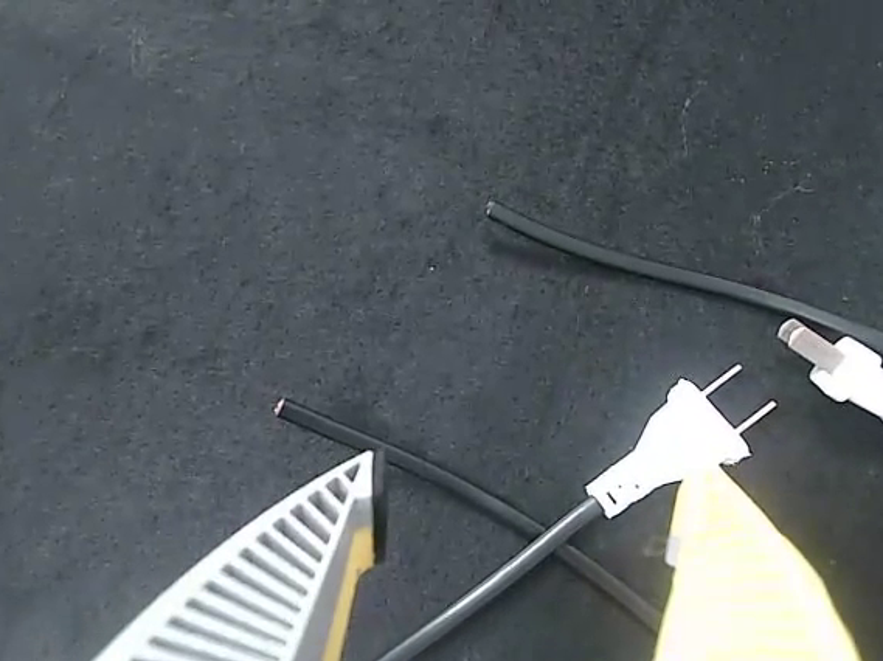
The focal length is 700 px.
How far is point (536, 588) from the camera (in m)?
0.18
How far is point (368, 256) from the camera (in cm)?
20.9
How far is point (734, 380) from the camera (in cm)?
19.0
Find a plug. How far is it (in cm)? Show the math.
Pixel: (848, 373)
Endpoints: (845, 401), (871, 350)
Apparent size = √((871 − 845)² + (401 − 350)²) = 57 px
Real size ≈ 1.5 cm
Distance = focal length × real size / apparent size = 700 × 1.5 / 57 = 18.4 cm
